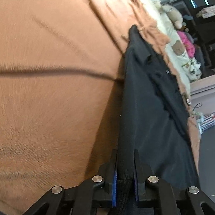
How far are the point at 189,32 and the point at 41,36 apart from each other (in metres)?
2.320

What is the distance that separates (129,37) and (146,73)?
138 millimetres

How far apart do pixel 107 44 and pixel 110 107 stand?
0.148 metres

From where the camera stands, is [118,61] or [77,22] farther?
[118,61]

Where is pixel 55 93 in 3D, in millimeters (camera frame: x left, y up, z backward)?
(56, 16, -134)

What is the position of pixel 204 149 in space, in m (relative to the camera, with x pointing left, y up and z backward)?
(-1.371, -0.573, -1.437)

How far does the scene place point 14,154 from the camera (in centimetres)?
8.4

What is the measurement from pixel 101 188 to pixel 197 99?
1.966 m

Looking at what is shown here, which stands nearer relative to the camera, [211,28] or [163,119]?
[163,119]

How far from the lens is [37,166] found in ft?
0.312

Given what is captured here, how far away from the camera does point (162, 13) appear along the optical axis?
1.189 m

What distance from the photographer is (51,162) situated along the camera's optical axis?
0.107m

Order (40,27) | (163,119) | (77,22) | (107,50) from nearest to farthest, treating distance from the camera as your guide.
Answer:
(40,27)
(77,22)
(107,50)
(163,119)

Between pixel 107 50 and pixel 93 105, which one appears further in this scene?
pixel 107 50

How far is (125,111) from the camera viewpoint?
160 millimetres

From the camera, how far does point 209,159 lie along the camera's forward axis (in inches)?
50.20

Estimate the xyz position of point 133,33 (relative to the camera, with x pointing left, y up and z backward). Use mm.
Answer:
(-83, 260, -401)

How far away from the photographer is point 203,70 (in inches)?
61.57

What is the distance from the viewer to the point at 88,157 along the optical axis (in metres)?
0.139

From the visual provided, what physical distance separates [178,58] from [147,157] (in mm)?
1668

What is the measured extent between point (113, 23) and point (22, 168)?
0.398m

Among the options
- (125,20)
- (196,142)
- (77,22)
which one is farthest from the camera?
(196,142)

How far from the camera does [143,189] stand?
6.6cm
